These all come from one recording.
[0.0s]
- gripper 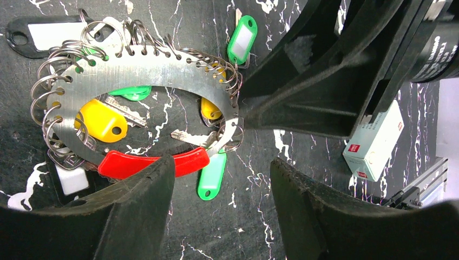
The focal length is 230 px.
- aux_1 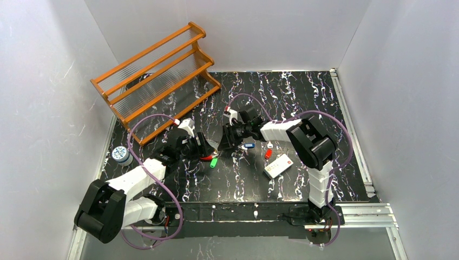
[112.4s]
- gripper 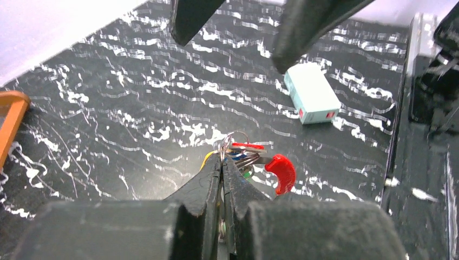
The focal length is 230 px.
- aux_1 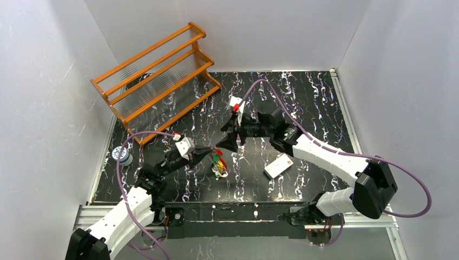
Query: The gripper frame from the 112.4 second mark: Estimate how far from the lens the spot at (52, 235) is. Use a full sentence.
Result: The estimated depth of the spot at (52, 235) from the camera is 30 mm.
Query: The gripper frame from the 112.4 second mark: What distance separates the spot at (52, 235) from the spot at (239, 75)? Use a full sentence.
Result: Measured in 3D, the distance from the spot at (52, 235) to the spot at (239, 75) is 454 mm.
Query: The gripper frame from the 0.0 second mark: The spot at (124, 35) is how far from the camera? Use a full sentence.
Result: As far as I can tell, the spot at (124, 35) is 158 mm from the camera.
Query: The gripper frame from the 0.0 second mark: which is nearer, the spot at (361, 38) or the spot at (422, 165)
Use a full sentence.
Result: Of the spot at (361, 38) and the spot at (422, 165), the one in front from the camera's view is the spot at (361, 38).
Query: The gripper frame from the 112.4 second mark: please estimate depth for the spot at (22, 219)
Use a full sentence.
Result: The depth of the spot at (22, 219) is 298 mm.
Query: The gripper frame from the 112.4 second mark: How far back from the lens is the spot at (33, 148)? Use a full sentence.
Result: The picture puts the spot at (33, 148) at a depth of 368 mm.
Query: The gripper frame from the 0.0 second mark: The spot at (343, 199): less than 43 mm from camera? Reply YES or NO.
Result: NO
